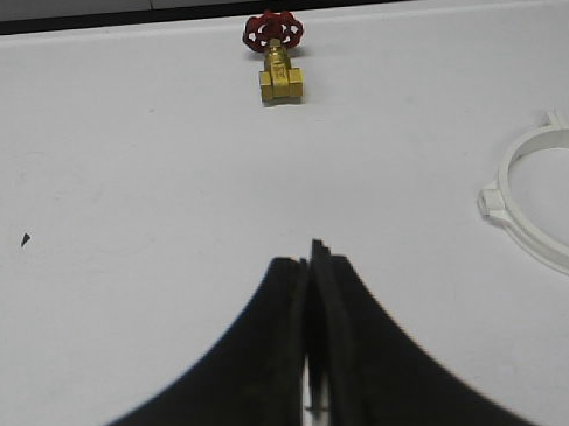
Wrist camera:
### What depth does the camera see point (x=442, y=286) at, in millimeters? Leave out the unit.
370

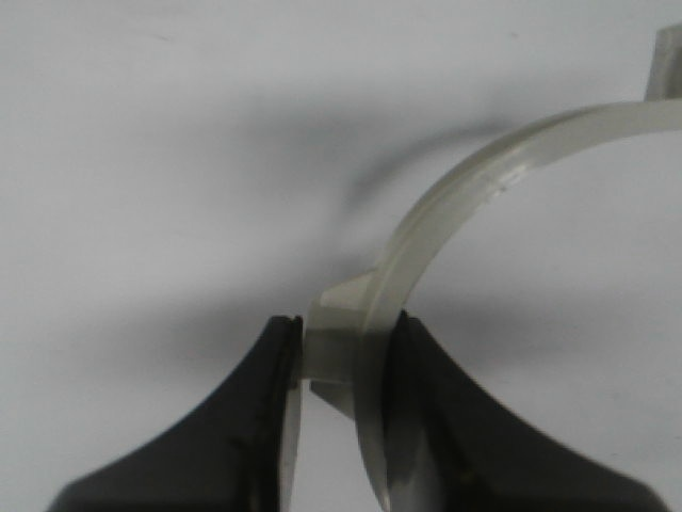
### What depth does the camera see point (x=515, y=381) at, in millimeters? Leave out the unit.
200

